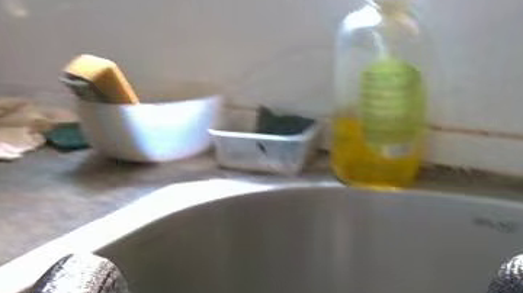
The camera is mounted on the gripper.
The bowl at 163,131 appears at a camera distance of forty-eight centimetres.
The soap bottle appears at a camera distance of forty-one centimetres.
The real-world length of the bowl at 163,131 comes to approximately eleven centimetres.
